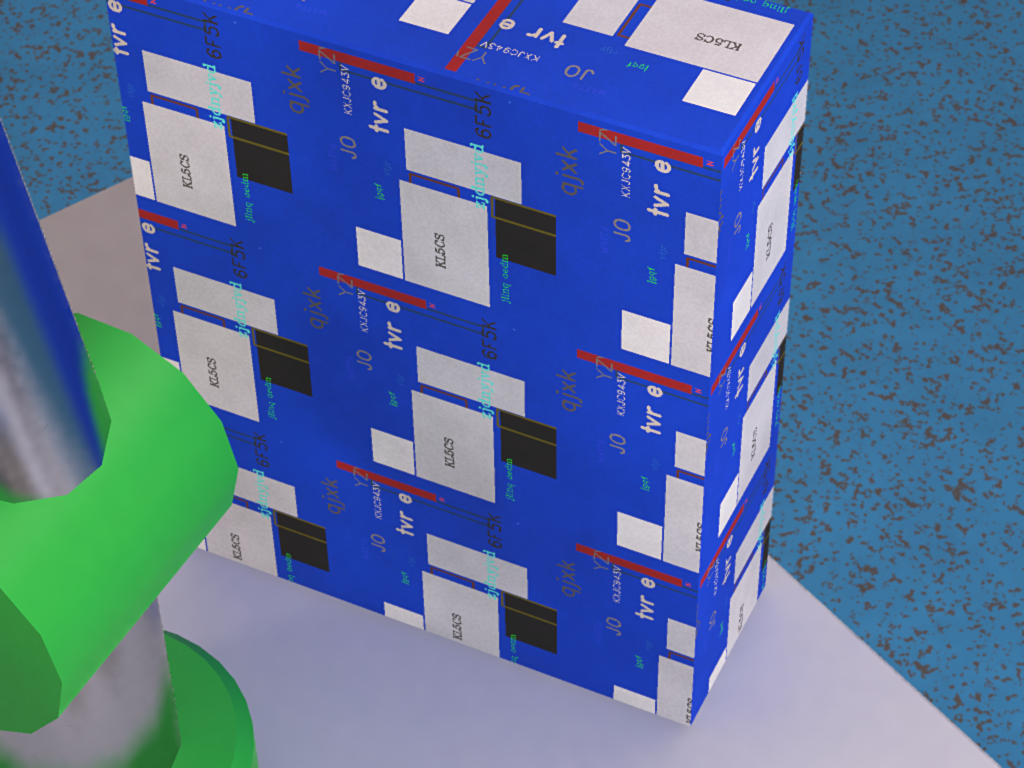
> If I drew a straight line from the box at pixel (485,306) to the point at (421,187), how long would it be in mm? No need to be exact. Use a full sentence.
The Euclidean distance from the box at pixel (485,306) to the point at (421,187) measures 36 millimetres.
> Estimate the distance from the camera to the box at pixel (485,306). In mm, please. No need to be exact. Use a full sentence.
Relative to the camera, the box at pixel (485,306) sits at a depth of 633 millimetres.
> Let me know the depth of the point at (197,204). In mm, please. No need to be exact. Use a full sentence.
The distance from the camera to the point at (197,204) is 656 millimetres.
> Tell me how far into the scene the point at (661,703) sits, measured from the camera. In mm, please. No need to be exact. Use a full sentence.
Relative to the camera, the point at (661,703) sits at a depth of 709 millimetres.
> I want to know how far the point at (708,627) is from the camera. In mm, please. No need to be exact. Tell me briefly.
The scene depth at the point at (708,627) is 694 millimetres.
> What's the as-the-crow-flies distance from the point at (708,627) to the point at (197,204) in mm? No need to be exact. Reply in plain English.
Straight-line distance, the point at (708,627) to the point at (197,204): 175 millimetres.
